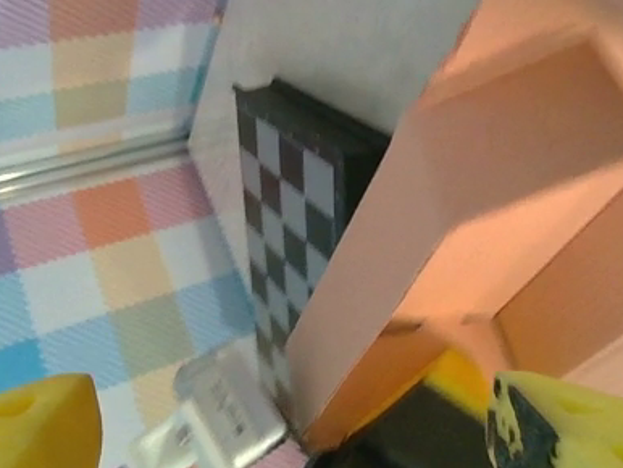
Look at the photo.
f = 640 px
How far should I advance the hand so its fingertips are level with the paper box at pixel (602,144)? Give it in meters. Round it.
It's 0.05 m.
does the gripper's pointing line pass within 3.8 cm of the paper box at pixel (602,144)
No
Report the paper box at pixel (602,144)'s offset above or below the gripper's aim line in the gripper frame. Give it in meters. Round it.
Move 0.02 m up.
